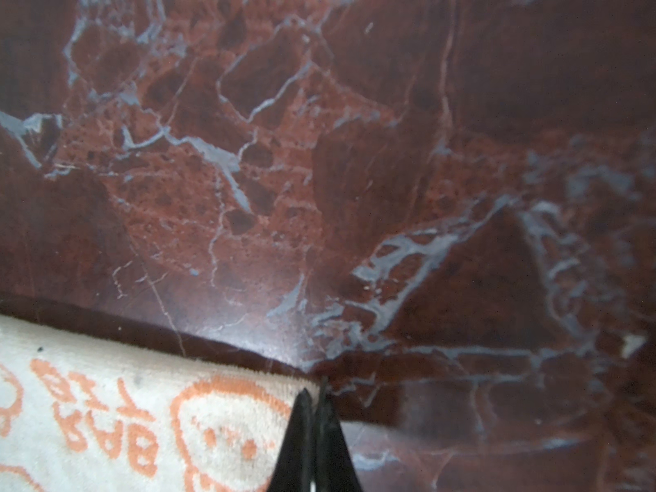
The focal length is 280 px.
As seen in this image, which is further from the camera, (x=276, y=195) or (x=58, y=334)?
(x=58, y=334)

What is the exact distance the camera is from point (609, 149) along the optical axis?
70 millimetres

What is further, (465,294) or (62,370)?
(62,370)

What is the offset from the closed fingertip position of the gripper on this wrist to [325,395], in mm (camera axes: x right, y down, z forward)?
(6, -7, -6)

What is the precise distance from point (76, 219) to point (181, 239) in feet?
0.154

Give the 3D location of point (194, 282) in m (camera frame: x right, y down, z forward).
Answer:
(-0.048, 0.012, 0.097)

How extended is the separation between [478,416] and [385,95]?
3.66 inches

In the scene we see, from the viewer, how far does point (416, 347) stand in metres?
0.087

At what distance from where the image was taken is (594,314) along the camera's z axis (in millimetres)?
78

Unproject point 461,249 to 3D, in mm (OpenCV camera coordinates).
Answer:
(37, 1, 80)

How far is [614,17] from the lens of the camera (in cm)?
6.6

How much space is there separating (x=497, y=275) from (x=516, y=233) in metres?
0.011

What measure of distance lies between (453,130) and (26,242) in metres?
0.164

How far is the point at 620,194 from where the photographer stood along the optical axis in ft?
0.235

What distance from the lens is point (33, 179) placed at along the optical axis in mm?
101

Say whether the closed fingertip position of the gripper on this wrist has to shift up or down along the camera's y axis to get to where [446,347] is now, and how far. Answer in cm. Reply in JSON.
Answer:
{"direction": "up", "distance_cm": 2.2}

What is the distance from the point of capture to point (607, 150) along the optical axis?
0.231 ft

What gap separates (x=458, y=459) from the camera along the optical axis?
0.092 metres

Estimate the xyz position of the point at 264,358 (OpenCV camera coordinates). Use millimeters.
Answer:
(-23, 38, 98)

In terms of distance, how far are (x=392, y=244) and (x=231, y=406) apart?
8.0 centimetres

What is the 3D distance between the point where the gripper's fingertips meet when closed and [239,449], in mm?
34

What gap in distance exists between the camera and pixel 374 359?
91 millimetres

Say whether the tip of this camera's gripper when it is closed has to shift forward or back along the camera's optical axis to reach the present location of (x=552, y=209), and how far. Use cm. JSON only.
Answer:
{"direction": "back", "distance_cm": 1.9}

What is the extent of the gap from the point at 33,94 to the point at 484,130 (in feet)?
0.494

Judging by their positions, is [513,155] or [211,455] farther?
[211,455]
